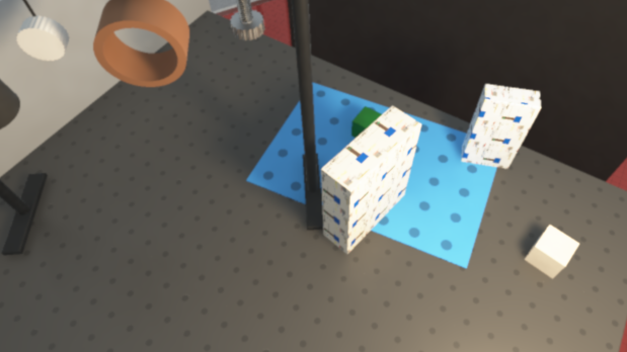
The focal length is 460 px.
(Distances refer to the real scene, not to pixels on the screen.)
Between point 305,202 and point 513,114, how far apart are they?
1.282 feet

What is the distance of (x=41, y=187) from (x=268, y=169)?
1.358ft

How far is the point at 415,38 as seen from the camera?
1.311m

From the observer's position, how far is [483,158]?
865 mm

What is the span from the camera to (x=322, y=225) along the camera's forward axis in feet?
2.659

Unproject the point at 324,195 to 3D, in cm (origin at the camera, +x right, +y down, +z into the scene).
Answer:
(1.8, 2.9, 69.6)

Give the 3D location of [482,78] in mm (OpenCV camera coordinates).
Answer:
(479, -276, 1278)

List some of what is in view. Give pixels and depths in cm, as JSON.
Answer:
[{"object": "cap", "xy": [43, 37], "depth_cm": 52.0}, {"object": "cube", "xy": [551, 252], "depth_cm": 72.5}, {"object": "bolt", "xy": [246, 17], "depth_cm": 52.7}]

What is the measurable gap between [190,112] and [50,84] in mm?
259

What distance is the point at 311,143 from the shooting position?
0.725 metres

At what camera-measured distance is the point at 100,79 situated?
998 mm

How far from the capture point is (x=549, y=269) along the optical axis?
0.745m

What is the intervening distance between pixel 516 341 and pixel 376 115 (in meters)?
0.459

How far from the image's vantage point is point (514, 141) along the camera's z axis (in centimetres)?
80.7

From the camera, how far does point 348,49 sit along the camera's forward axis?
149.9cm
